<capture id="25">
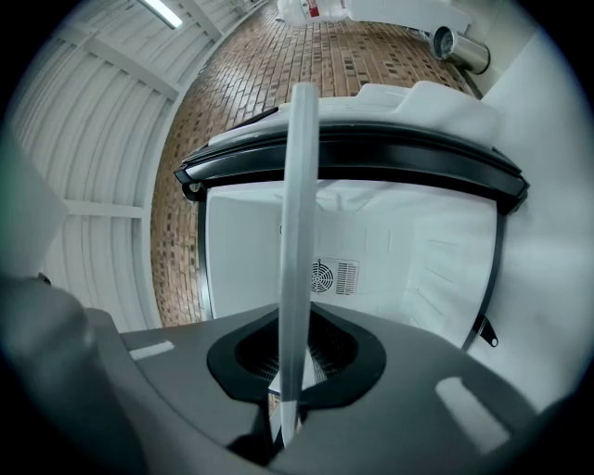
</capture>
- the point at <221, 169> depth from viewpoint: 5.4 inches
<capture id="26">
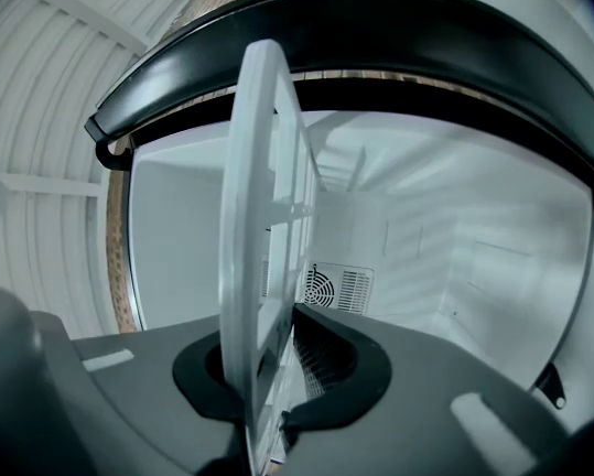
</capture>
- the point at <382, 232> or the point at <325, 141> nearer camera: the point at <325, 141>
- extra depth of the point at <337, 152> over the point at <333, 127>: 0.9 inches
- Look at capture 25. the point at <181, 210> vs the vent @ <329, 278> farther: the point at <181, 210>
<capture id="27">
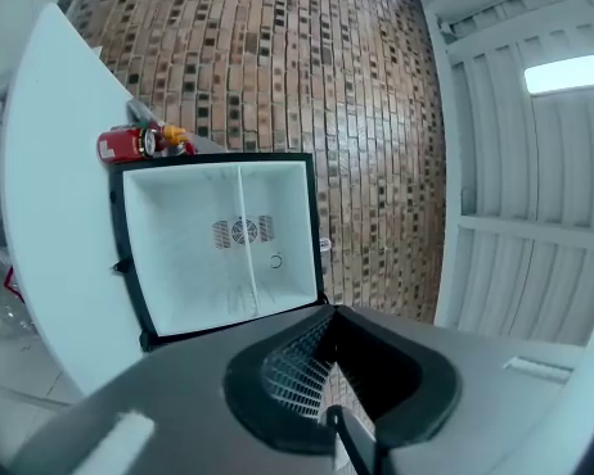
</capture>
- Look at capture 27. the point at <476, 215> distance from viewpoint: 49.4 inches
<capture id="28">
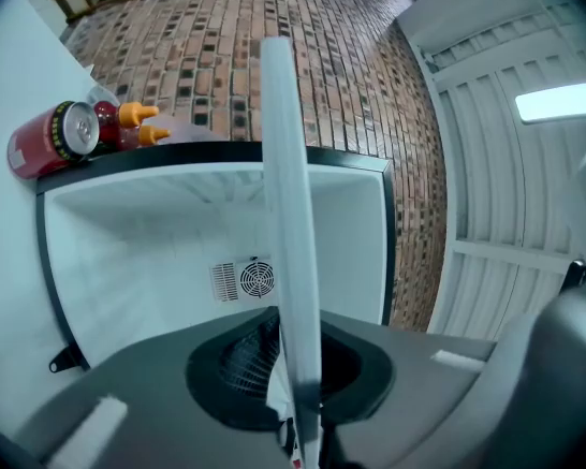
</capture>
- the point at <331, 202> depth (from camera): 10.9 inches
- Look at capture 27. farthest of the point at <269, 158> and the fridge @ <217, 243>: the fridge @ <217, 243>
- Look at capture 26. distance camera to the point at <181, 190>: 5.9 inches
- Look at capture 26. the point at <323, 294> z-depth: 11.2 inches
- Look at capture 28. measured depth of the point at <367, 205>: 8.5 inches
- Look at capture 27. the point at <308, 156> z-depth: 18.0 inches
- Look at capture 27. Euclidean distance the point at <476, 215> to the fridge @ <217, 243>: 76.0 inches
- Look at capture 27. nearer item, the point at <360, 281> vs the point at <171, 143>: the point at <171, 143>
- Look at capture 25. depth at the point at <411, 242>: 11.4 inches
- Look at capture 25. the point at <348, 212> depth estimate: 12.8 inches
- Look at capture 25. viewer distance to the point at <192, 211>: 26.9 inches
